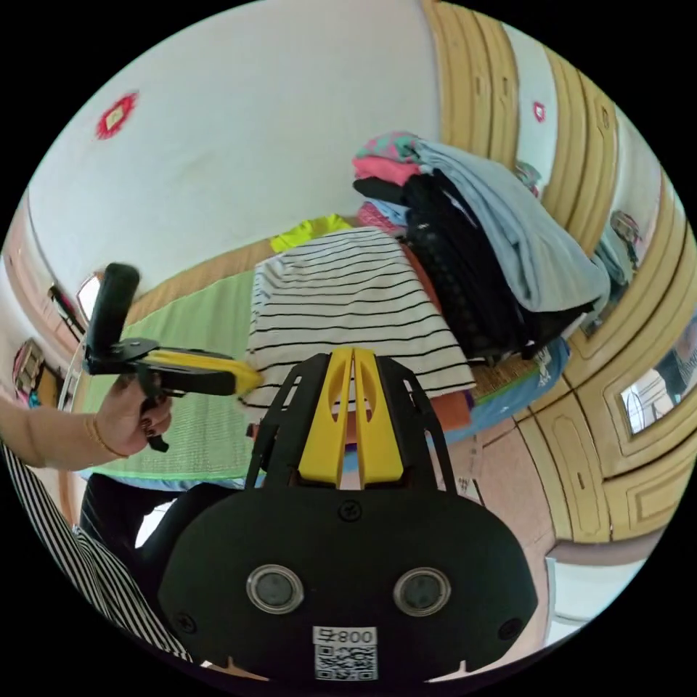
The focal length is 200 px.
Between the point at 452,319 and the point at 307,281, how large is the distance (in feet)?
0.785

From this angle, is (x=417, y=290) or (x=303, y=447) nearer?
(x=303, y=447)

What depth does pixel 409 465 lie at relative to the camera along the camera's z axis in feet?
0.201

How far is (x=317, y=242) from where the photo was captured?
1.154 ft

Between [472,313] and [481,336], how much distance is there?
39 mm

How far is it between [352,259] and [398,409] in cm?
29.4

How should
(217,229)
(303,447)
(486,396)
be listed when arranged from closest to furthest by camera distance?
1. (303,447)
2. (486,396)
3. (217,229)

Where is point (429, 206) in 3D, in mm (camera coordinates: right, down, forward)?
(155, -283, 307)

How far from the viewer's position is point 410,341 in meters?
0.226

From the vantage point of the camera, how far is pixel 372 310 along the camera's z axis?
0.254 m

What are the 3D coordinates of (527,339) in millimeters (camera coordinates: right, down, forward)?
(264, -24, 230)

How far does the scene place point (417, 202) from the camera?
1.084 ft

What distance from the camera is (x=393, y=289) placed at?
0.267 metres

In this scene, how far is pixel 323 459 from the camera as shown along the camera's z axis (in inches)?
2.51

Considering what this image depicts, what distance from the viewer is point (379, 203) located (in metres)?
0.622

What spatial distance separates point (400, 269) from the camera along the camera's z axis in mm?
282

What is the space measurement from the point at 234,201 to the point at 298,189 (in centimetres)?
29.4

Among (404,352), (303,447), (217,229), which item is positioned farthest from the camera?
(217,229)

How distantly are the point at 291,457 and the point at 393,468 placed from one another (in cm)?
3.5

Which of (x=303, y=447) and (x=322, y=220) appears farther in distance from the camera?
(x=322, y=220)

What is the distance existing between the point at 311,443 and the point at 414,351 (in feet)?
0.586

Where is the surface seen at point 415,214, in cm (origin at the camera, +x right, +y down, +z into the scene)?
(14.3, -29.9, 35.7)
